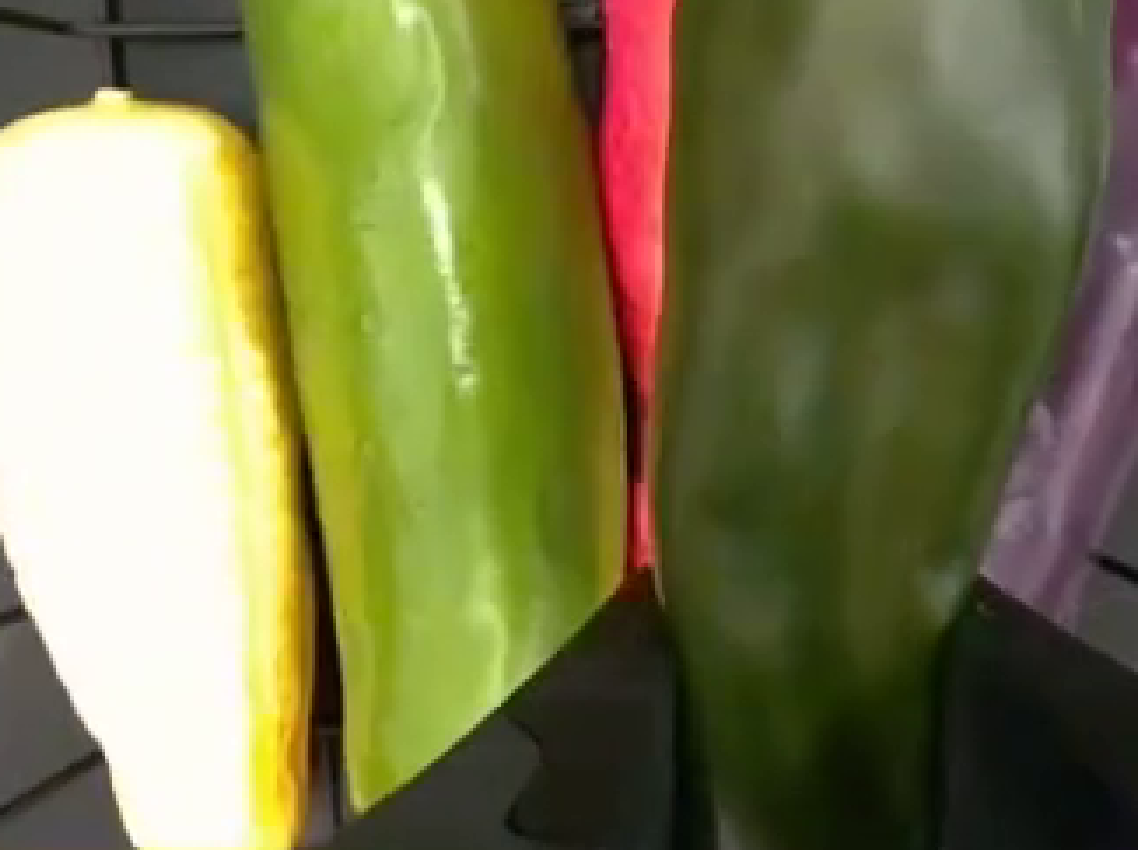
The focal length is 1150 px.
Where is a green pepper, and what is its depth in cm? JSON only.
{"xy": [432, 197], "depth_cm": 13.9}
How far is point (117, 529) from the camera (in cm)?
15.6
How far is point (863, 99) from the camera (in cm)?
7.5
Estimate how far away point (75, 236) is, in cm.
14.6
